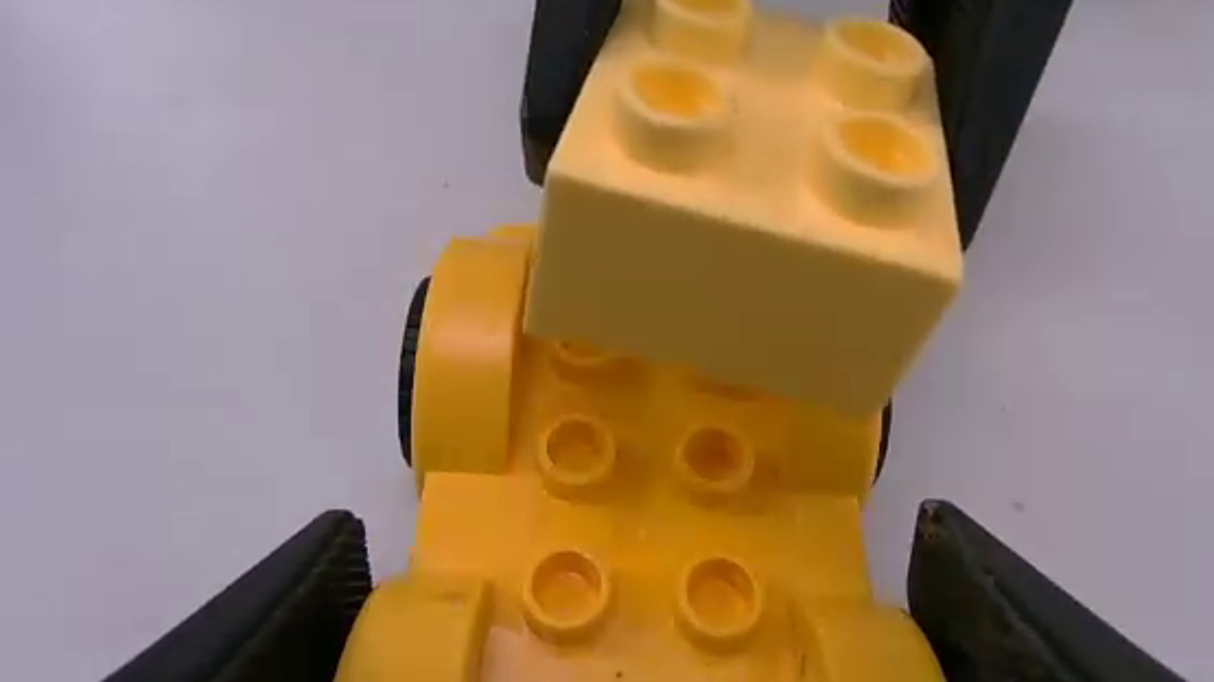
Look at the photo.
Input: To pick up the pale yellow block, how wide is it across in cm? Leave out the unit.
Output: 3.3
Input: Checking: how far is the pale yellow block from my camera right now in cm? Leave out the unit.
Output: 6.7
